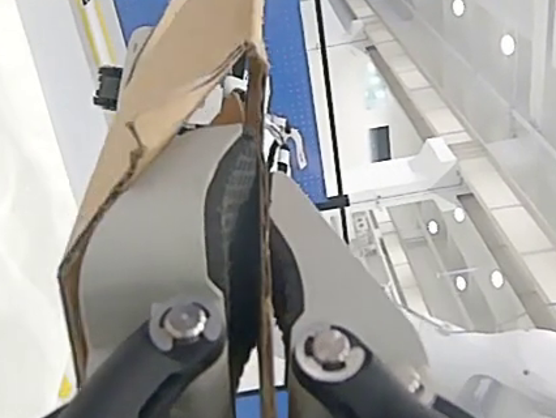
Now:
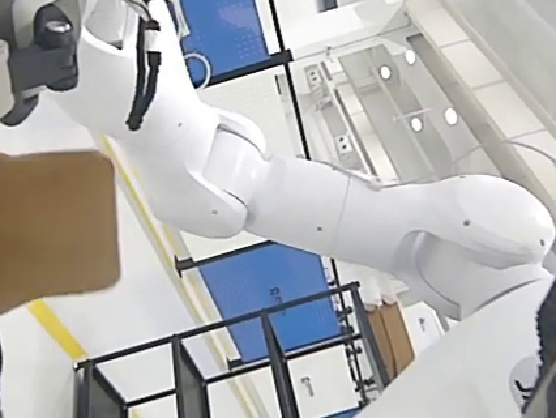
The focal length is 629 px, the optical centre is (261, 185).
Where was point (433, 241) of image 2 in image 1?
[497, 387]
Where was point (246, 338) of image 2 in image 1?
out of view
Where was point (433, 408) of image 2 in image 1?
out of view
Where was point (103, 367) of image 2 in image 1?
out of view
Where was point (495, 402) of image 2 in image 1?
out of view
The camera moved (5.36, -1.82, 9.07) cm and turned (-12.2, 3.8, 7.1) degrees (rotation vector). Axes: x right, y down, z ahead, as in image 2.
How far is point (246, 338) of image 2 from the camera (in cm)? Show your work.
In image 1: out of view, so can't triangulate
Depth by eye ≈ 361.3 cm
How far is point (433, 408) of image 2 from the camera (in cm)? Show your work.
In image 1: out of view, so can't triangulate
Depth by eye ≈ 45.0 cm
